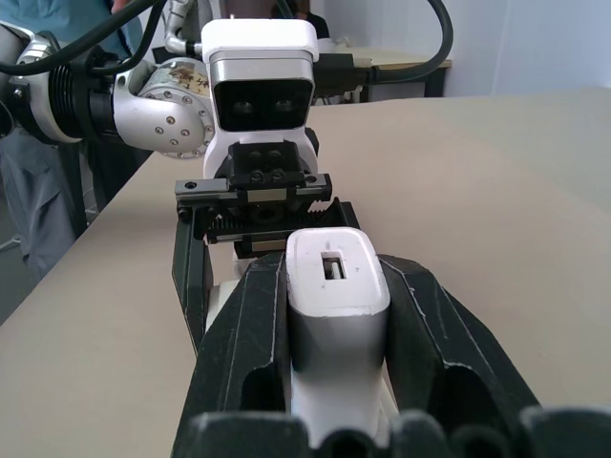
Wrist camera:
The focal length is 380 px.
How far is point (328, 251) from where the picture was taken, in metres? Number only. 0.093
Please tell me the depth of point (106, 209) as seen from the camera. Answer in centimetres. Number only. 32.9
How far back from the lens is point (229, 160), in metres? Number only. 0.172
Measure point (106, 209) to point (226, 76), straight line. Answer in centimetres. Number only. 24.0
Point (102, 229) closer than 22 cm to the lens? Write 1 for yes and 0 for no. 0
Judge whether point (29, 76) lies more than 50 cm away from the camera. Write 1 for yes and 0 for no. 0
